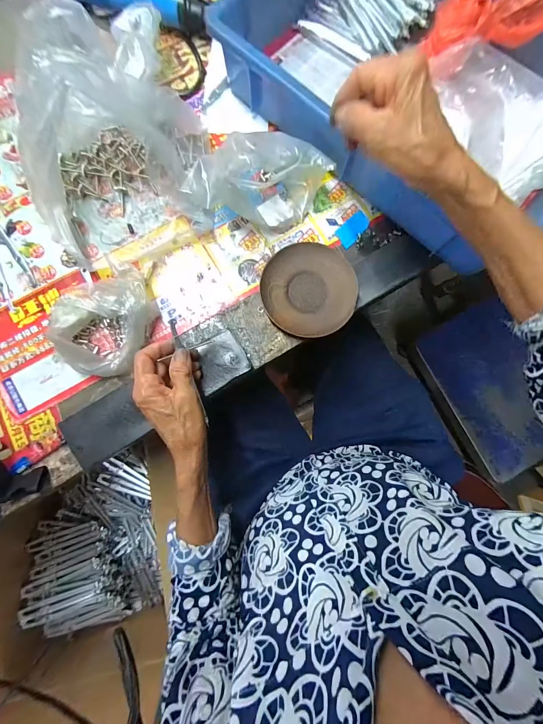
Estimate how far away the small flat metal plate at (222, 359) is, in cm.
34.5
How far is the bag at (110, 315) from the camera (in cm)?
33.3
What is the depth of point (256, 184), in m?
0.30
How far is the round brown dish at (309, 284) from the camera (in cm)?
36.0
